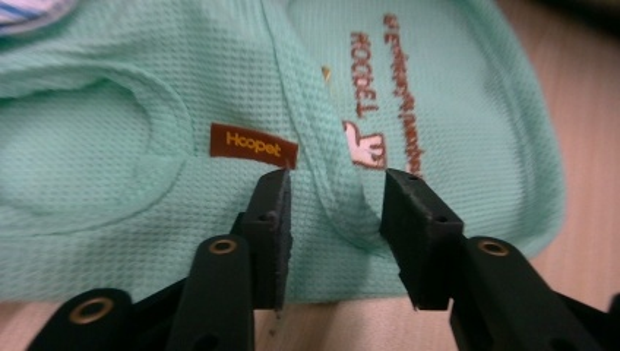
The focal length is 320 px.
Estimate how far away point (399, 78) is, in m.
0.13
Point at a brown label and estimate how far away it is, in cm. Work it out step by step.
Position in the image: (253, 139)
Edges: (211, 139), (296, 153)
Apparent span = sqrt((296 - 211)**2 + (153 - 139)**2) = 86 px
True span ~ 2.7 cm
Distance = focal length * true span / apparent span = 320 * 2.7 / 86 = 10.0 cm
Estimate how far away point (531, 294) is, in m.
0.06
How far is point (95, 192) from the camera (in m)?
0.09
